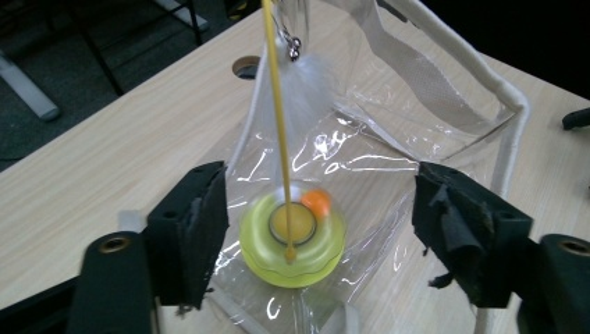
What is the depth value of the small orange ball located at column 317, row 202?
0.247 metres
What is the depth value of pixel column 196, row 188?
0.082 metres
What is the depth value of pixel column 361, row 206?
0.308 metres
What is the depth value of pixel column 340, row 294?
0.259 metres
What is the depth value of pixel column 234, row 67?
0.413 metres
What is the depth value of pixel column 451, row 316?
0.258 metres
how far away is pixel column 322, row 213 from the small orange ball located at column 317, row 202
0.010 metres
